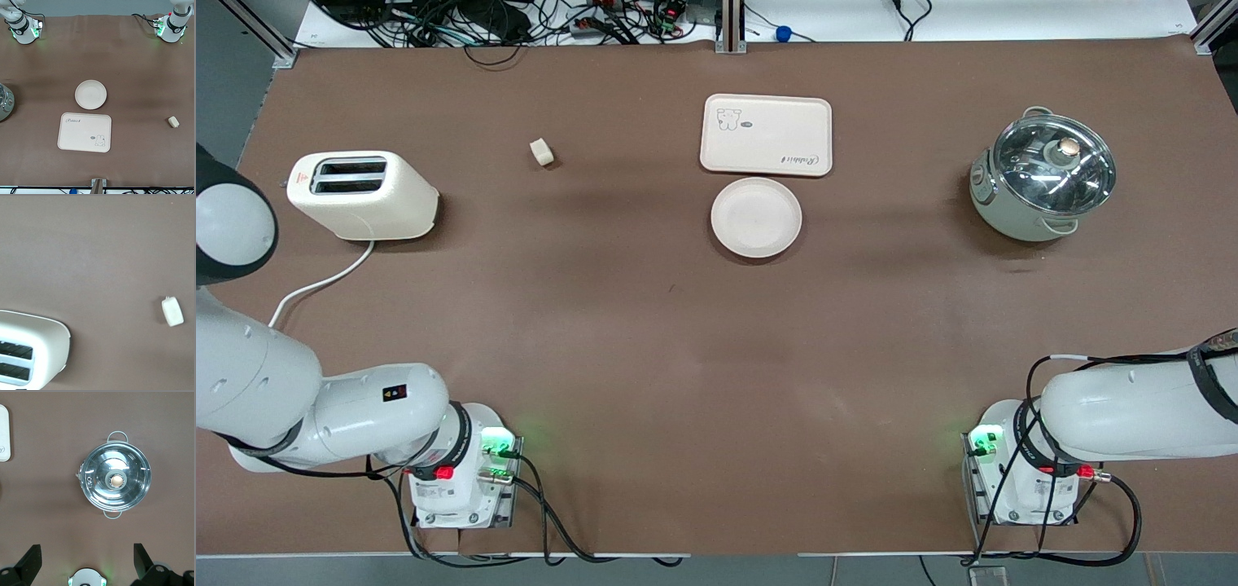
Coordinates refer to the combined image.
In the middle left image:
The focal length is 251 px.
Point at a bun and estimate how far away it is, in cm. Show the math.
Pixel: (172, 312)
Endpoints: (167, 296), (176, 324)
Span in the image = sqrt((176 - 167)^2 + (324 - 296)^2) = 29 px
Physical span ≈ 6.9 cm
Distance = focal length * physical span / span in the image = 251 * 6.9 / 29 = 59.7 cm
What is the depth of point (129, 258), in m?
0.60
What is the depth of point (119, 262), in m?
0.60
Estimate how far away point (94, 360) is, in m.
0.63
